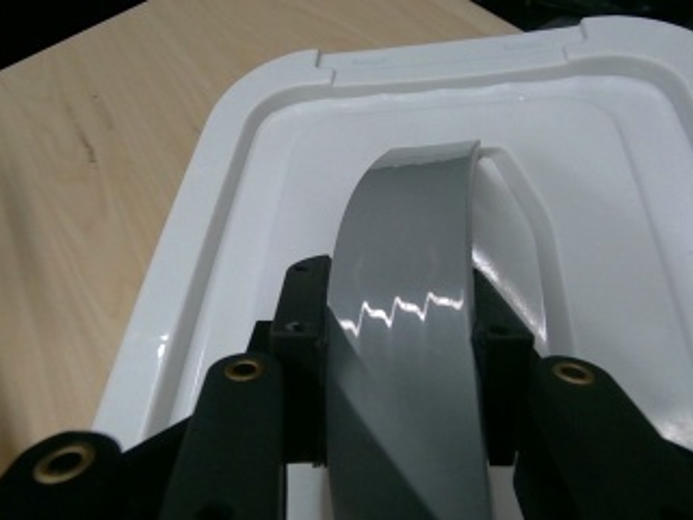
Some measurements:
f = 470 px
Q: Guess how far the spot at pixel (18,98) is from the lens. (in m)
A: About 0.427 m.
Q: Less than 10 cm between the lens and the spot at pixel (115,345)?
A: Nope.
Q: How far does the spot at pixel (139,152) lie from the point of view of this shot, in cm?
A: About 36.3 cm.
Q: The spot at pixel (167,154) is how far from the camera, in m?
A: About 0.357 m.
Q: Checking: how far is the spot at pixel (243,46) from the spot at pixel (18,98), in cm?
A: About 21.8 cm.
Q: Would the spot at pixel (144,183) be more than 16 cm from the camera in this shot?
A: Yep.
